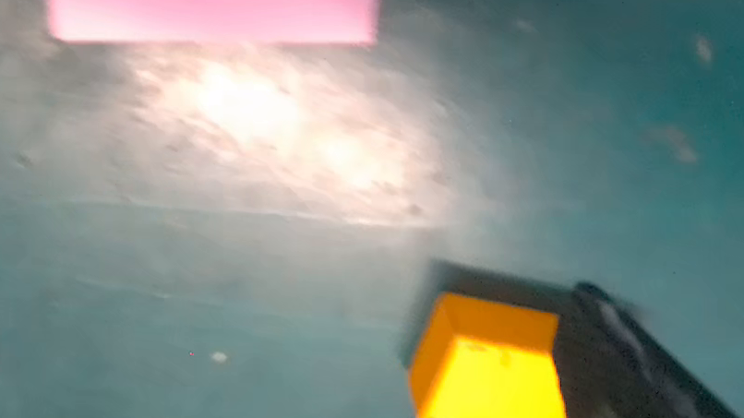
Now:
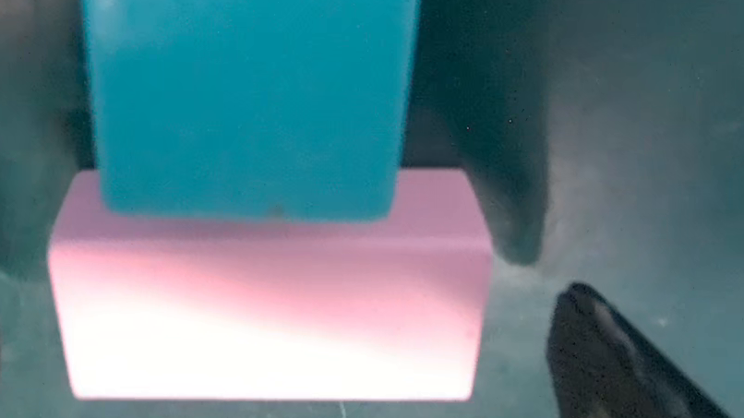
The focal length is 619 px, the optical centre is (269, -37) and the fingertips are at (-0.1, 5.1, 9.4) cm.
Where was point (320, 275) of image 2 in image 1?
out of view
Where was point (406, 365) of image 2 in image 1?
[321, 3]
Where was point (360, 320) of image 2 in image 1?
out of view
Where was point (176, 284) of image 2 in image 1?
out of view
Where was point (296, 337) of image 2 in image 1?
out of view
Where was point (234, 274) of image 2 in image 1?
out of view
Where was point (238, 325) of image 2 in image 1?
out of view
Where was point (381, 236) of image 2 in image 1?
out of view
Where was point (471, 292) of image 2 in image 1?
out of view
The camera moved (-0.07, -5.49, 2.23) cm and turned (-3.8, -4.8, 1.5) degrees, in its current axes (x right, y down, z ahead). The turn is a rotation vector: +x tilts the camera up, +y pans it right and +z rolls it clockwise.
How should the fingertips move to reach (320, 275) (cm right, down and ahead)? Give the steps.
Same point in image 1: out of view, so can't triangulate
Depth ≈ 8.4 cm
Right of the camera ≈ 0.7 cm
Down from the camera ≈ 3.9 cm
From the fingertips = (right, down, depth) − fingertips = (0.7, 3.9, 8.4) − (-0.1, 5.1, 9.4) = (0.8, -1.2, -1.0) cm
Would closing now pinch that exact spot? maybe
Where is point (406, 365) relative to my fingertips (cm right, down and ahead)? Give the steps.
Same point in image 1: (321, 3)
Lens distortion: small
Corrected for the turn = (321, 3) rotated by (3.8, 4.8, -1.5) degrees = (374, -40)
Disparity in y = -40 − 365 = -405 px
Pixels from centre = -40 − (-37) = -3 px
Depth = (focal length × move down − pixels from centre × move ahead) ÷ disparity = (619 × (-5.49) − (-3) × 2.23) ÷ (-405) = (-3398.31 − (-6.69)) ÷ (-405) = -3391.62 ÷ (-405) = 8.4 cm
Right of the camera ≈ 1.9 cm
Down from the camera ≈ 5.0 cm
From the fingertips = (right, down, depth) − fingertips = (1.9, 5.0, 8.4) − (-0.1, 5.1, 9.4) = (2.0, -0.1, -1.0) cm
Would closing now pinch that exact spot? yes
